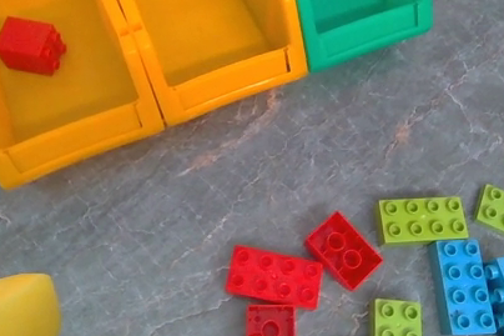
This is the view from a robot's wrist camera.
gap between jaw tips and the lime green brick at (x=503, y=211)?
=> Approx. 13.3 in.
Tell me whether the jaws would still fall short of the blue brick at (x=462, y=292) once pushed 10 in along their axis.
=> No.
4.4 in forward along the gripper axis — would that still leave it short of the red lego at (x=334, y=242)?
=> Yes.
Work out how far left or right the blue brick at (x=462, y=292) is from the claw.
=> Right: 4.9 in.
The red lego at (x=334, y=242) sideways from the fingers: how far?
=> Right: 1.5 in.
